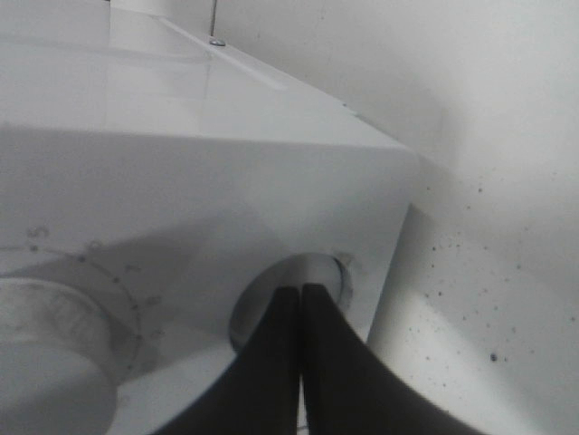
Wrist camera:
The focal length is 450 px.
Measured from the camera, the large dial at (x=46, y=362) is 7.3 cm away.
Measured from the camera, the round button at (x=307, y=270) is 11.1 cm away.
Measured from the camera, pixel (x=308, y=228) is 10.6 cm away.
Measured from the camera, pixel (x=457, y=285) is 12.7 cm away.
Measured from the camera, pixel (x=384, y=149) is 10.8 cm away.
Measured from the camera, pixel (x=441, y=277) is 13.2 cm away.
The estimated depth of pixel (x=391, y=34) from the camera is 15.6 cm.
